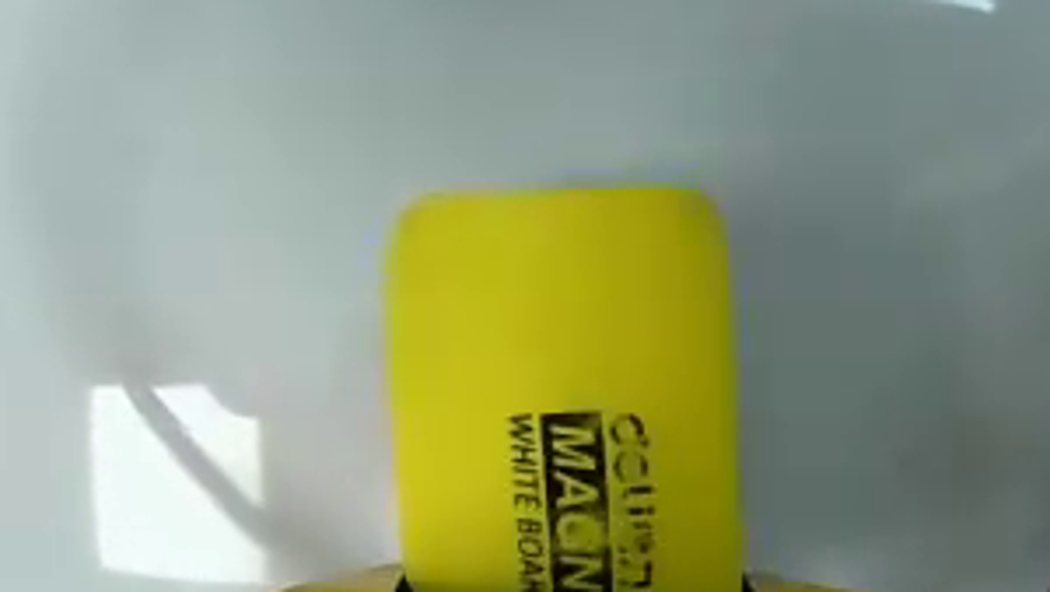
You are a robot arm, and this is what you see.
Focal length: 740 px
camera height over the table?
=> approximately 14.8 cm
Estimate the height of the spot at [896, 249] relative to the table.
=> approximately 0.0 cm
